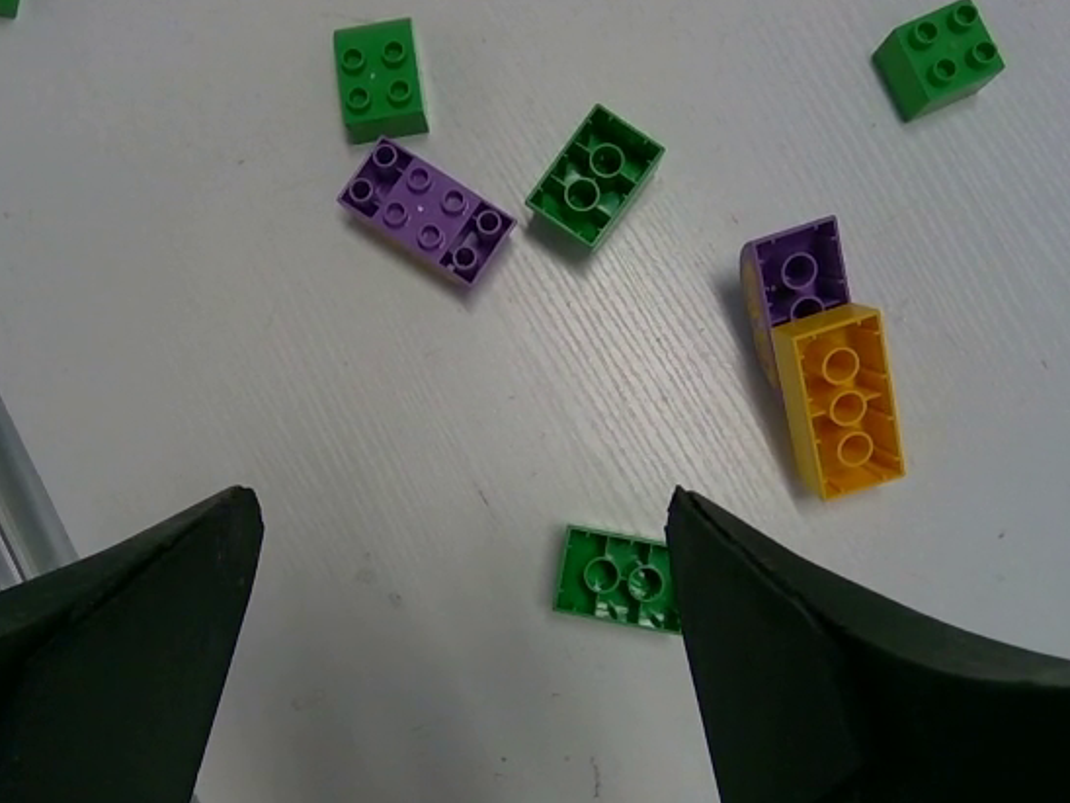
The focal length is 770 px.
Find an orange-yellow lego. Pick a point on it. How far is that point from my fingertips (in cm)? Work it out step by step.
Where the fingertips would meet: at (461, 509), depth ≈ 14.9 cm
Orange-yellow lego: at (830, 352), depth ≈ 26.4 cm
Ahead = object depth - fingertip depth = 26.4 - 14.9 = 11.5 cm
Right of the fingertips ≈ 12.3 cm
Down from the fingertips ≈ -4.1 cm
Distance = √(ahead² + right² + down²) = √(11.5² + 12.3² + (-4.1)²) = 17.3 cm
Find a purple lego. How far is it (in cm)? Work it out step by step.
Location: (401, 196)
Edges: (359, 169), (492, 255)
Span in pixels = √((492 - 359)² + (255 - 169)²) = 158 px
True span ≈ 6.3 cm
Depth = focal length · true span / span in pixels = 770 · 6.3 / 158 = 30.7 cm
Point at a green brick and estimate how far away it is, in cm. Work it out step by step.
Location: (373, 55)
Edges: (370, 23), (387, 135)
Span in pixels = √((387 - 370)² + (135 - 23)²) = 113 px
True span ≈ 4.4 cm
Depth = focal length · true span / span in pixels = 770 · 4.4 / 113 = 30.0 cm
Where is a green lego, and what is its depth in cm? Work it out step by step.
Location: (938, 59)
Edges: (917, 20), (956, 98)
Span in pixels = √((956 - 917)² + (98 - 20)²) = 87 px
True span ≈ 3.3 cm
Depth = focal length · true span / span in pixels = 770 · 3.3 / 87 = 29.2 cm
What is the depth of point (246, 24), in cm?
32.2
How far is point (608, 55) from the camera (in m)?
0.31
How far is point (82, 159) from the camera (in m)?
0.32
